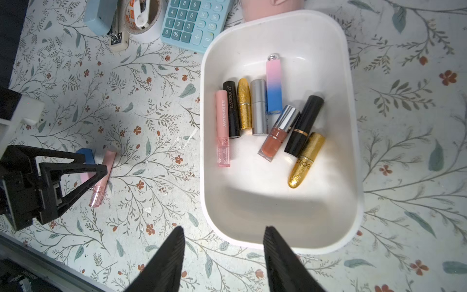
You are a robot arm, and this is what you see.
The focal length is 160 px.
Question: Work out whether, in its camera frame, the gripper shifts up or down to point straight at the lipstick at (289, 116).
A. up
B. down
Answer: A

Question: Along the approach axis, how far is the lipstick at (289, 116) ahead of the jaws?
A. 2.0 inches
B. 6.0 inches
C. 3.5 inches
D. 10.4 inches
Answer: B

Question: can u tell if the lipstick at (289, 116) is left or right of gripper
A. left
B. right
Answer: B

